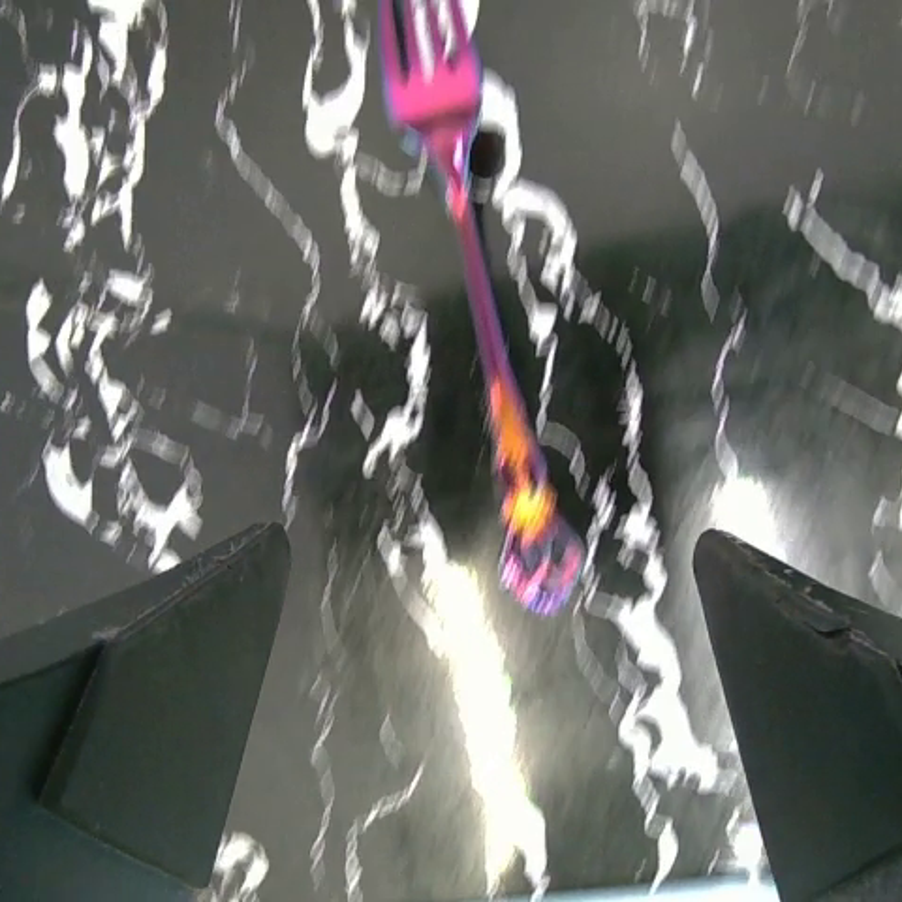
In the gripper's forward direction, the gap from the tips to the fork at pixel [433, 94] measures 13 cm.
The left/right displacement of the fork at pixel [433, 94] relative to the tool tip is 2 cm left.
